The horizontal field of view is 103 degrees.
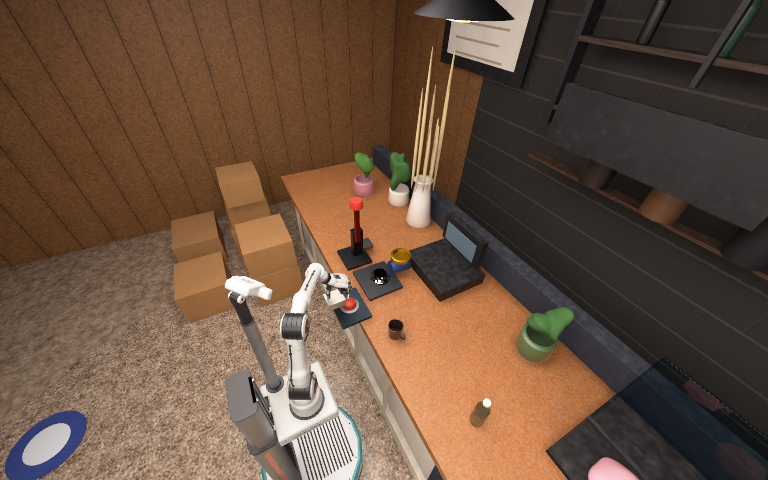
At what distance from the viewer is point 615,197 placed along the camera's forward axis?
1893 mm

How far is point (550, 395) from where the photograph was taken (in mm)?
1615

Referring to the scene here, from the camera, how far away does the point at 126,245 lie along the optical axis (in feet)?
12.296

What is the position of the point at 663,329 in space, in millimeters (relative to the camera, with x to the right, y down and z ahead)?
(1952, 625, 2132)

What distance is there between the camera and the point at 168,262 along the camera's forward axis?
11.669 ft

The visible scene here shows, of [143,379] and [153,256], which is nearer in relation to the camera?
[143,379]

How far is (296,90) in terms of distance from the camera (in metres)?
3.751

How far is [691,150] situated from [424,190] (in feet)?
4.996

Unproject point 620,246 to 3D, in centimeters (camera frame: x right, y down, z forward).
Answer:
(172.5, 4.7, 222.7)

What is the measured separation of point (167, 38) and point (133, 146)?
1182 mm

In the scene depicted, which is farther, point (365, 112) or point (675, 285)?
point (365, 112)

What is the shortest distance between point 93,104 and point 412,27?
134.60 inches

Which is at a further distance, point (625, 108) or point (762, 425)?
point (762, 425)

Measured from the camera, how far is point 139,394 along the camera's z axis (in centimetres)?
245.0

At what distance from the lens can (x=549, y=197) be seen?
262.3cm

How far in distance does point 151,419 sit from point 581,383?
9.764 feet

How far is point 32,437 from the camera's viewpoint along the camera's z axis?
2.194 meters

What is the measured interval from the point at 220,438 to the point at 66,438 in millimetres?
1083

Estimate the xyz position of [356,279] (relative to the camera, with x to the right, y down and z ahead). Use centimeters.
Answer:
(-19.6, 28.1, 217.3)

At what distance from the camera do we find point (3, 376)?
99.20 inches

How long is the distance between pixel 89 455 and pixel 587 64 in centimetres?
438.1

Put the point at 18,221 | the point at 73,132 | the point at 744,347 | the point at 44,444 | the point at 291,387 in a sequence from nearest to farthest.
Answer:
1. the point at 291,387
2. the point at 744,347
3. the point at 44,444
4. the point at 73,132
5. the point at 18,221

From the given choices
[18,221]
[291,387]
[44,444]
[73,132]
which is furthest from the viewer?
[18,221]
